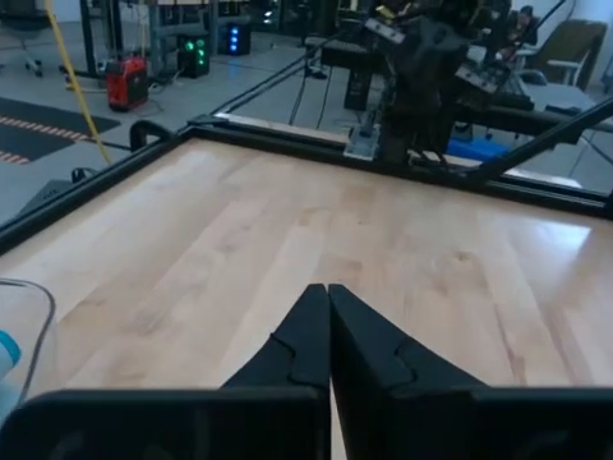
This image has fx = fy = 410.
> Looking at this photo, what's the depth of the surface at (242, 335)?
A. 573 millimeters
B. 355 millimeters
B
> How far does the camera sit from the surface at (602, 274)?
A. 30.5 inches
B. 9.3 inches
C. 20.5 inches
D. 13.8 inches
C
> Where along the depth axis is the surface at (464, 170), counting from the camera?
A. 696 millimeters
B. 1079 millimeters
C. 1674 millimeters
A
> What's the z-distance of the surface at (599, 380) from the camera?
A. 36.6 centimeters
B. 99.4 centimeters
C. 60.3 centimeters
A
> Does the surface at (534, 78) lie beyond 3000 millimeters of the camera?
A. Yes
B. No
B
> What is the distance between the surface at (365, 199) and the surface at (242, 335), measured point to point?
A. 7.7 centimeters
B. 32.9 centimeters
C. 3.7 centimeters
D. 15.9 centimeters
B
